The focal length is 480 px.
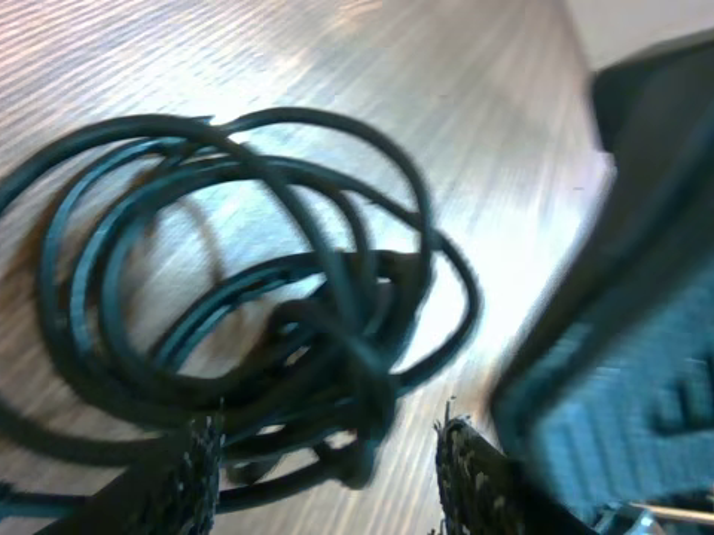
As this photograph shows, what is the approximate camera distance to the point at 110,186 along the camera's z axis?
16.3cm

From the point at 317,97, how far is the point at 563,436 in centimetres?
22.8

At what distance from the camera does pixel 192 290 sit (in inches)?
7.07

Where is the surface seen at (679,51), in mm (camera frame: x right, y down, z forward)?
(63, -42, 96)

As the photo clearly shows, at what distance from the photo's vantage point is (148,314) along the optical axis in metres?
0.164

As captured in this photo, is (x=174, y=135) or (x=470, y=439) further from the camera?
(x=174, y=135)

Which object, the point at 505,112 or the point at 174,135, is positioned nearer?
the point at 174,135

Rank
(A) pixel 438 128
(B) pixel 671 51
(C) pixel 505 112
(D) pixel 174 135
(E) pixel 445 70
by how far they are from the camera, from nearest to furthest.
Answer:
(B) pixel 671 51 → (D) pixel 174 135 → (A) pixel 438 128 → (E) pixel 445 70 → (C) pixel 505 112

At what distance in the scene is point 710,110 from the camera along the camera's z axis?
74 millimetres

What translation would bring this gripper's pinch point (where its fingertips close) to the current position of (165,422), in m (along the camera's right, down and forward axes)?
(-0.047, 0.008, 0.033)

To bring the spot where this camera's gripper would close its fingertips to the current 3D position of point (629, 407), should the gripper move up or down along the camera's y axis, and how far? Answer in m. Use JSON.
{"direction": "up", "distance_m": 0.016}

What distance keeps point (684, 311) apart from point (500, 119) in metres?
0.419

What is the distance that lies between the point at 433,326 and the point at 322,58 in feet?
0.552

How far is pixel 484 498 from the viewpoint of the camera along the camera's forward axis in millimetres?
70

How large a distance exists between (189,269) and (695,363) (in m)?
0.159

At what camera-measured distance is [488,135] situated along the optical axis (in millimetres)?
416

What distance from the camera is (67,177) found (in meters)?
0.152

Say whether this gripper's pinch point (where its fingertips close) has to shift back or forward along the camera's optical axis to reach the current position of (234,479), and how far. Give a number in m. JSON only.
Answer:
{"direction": "forward", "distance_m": 0.077}

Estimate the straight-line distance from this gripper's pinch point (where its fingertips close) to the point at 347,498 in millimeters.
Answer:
144

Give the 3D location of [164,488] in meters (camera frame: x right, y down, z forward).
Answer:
(-0.026, 0.030, 0.064)

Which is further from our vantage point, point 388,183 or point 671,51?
point 388,183

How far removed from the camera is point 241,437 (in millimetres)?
122

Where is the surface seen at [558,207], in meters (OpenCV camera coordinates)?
(0.213, -0.064, 0.521)

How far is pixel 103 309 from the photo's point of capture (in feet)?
0.476

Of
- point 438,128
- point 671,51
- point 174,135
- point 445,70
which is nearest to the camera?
point 671,51

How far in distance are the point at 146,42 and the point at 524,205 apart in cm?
35.4
